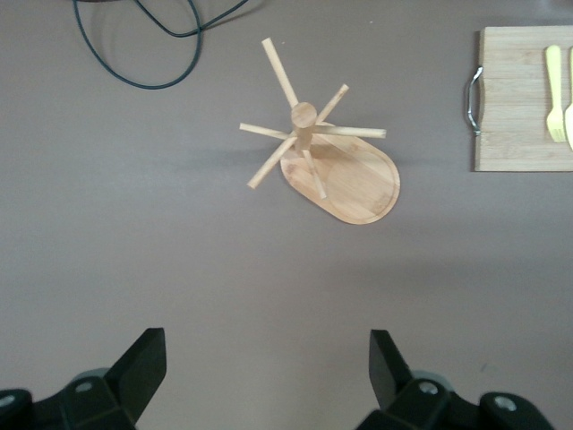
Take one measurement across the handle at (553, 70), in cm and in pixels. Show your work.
Real size ≈ 10.1 cm
Endpoints: (553, 45), (553, 107)
Size in the image = 107 - 45 = 62 px
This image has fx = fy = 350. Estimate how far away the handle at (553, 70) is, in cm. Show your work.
Distance from the camera = focal length × real size / size in the image = 350 × 10.1 / 62 = 57.0 cm
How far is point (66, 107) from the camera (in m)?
0.62
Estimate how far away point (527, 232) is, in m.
0.61
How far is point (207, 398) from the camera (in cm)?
65.1
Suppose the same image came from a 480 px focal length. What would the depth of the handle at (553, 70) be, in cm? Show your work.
Distance from the camera = focal length × real size / size in the image = 480 × 10.1 / 62 = 78.2 cm
